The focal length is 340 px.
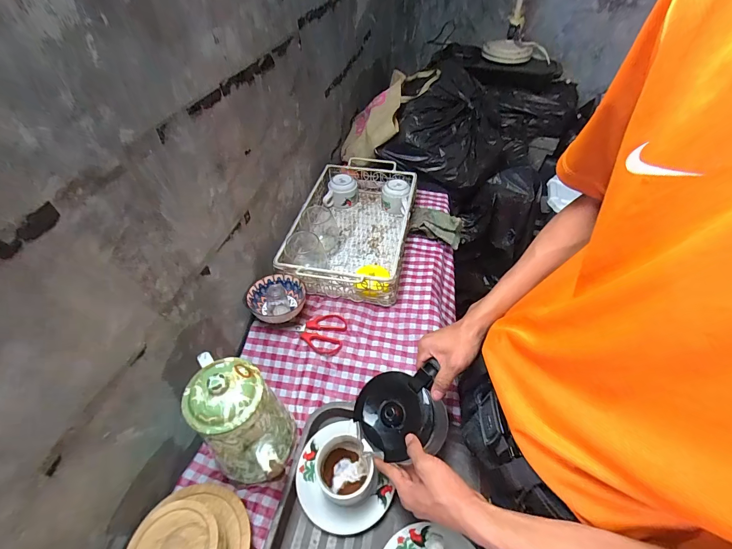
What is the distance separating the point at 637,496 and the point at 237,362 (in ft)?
1.381

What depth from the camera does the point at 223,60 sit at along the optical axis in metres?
0.467

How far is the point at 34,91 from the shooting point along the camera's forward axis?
0.264 meters

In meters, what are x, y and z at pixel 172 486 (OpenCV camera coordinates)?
(-0.289, 0.316, 0.507)

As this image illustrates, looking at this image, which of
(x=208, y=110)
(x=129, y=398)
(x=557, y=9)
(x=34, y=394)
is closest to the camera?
(x=34, y=394)

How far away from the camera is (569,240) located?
425 mm

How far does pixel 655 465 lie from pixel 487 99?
125.8 cm

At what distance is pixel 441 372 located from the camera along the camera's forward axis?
45.6 cm

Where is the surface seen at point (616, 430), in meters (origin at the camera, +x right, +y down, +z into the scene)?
(0.198, 0.123, 0.269)

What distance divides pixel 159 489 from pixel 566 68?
6.044ft

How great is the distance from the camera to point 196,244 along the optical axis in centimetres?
48.8

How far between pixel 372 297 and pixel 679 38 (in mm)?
551

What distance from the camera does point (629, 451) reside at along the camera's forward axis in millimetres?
260

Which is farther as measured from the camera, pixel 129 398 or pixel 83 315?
pixel 129 398

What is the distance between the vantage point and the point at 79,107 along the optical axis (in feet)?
0.982

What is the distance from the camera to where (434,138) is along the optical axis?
970 mm

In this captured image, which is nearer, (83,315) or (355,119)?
(83,315)

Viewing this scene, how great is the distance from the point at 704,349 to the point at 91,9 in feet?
1.730

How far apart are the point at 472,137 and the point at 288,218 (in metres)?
0.632

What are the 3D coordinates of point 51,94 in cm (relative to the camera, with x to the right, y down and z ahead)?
(-25.7, -14.7, 27.7)

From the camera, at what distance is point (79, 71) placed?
0.967 ft

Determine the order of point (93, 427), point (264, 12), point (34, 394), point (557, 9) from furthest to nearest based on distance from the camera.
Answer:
point (557, 9) > point (264, 12) > point (93, 427) > point (34, 394)
